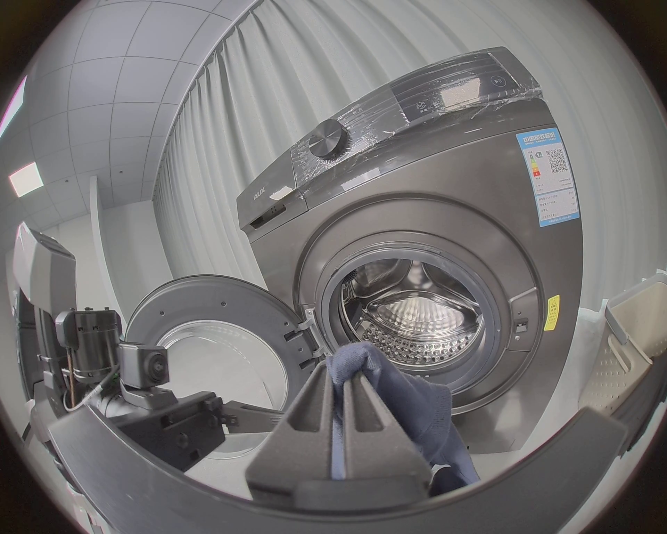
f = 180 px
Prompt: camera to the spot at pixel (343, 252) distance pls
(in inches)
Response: About 11.9 in

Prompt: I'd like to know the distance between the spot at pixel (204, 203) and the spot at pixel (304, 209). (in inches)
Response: About 68.0 in

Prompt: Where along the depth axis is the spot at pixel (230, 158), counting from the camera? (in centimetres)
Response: About 106.9 cm

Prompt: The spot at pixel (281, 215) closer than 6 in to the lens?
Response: No

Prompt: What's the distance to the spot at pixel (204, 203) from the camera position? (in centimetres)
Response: About 144.4 cm

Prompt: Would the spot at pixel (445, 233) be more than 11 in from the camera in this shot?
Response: No

